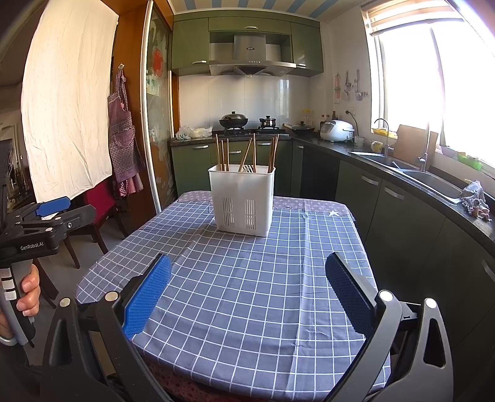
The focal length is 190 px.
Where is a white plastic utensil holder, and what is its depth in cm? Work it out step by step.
Location: (242, 200)
Opposite edges: (212, 197), (272, 201)
Span in the image = sqrt((272 - 212)^2 + (201 - 197)^2) = 60 px
Physical span ≈ 14.0 cm
Distance = focal length * physical span / span in the image = 190 * 14.0 / 60 = 44.3 cm
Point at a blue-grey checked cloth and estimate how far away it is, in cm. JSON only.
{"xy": [254, 278], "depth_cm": 33.2}
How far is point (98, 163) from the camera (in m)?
0.977
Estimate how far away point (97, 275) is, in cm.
30.5
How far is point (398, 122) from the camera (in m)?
1.088
